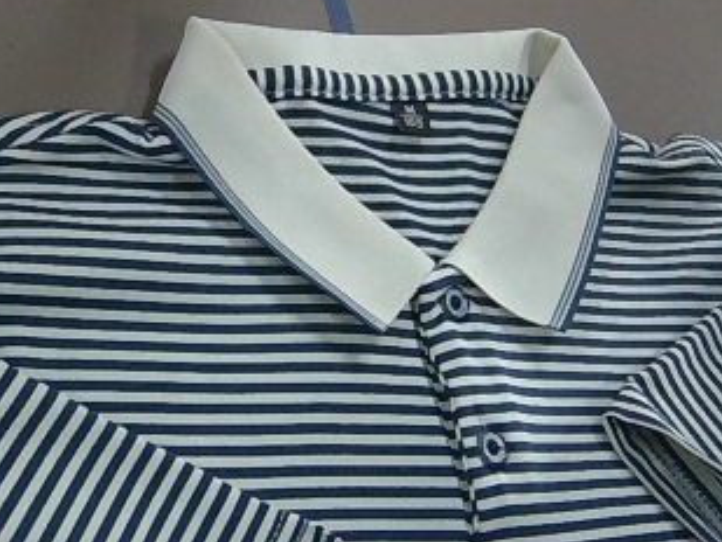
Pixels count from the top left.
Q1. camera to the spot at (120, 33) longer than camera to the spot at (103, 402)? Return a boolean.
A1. true

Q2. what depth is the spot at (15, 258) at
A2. 11.7 inches

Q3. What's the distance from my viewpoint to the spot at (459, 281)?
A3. 14.6 inches

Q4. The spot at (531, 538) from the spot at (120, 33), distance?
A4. 8.2 inches

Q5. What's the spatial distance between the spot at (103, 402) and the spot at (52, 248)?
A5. 1.8 inches

